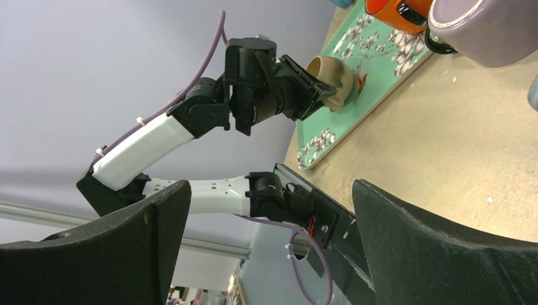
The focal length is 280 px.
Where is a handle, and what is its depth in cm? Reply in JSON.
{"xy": [441, 50], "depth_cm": 36.0}
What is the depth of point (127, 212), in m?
0.097
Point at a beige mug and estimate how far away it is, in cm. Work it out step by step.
Pixel: (327, 68)
Endpoints: (321, 56), (344, 102)
Size in the image = √((344 - 321)² + (102 - 56)²) = 51 px
Actual size ≈ 10.2 cm
Distance from the camera = focal length × actual size / size in the image = 280 × 10.2 / 51 = 56.0 cm
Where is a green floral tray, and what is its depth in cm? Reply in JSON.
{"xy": [382, 52], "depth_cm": 51.1}
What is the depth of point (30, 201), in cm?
70.1
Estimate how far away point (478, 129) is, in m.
0.310
